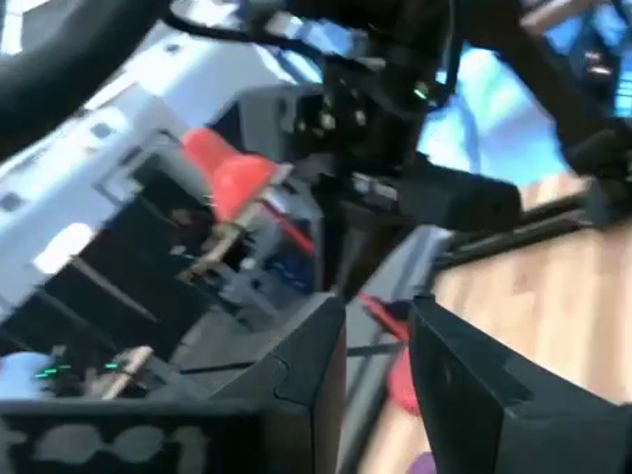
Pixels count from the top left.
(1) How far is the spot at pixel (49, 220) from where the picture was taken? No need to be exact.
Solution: 4.1 m
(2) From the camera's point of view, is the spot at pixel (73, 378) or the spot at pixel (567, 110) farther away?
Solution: The spot at pixel (73, 378)
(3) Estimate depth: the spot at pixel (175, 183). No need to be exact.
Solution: 4.3 m
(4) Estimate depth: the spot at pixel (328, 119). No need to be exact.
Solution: 0.2 m
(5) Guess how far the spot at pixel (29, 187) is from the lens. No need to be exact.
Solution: 4.1 m
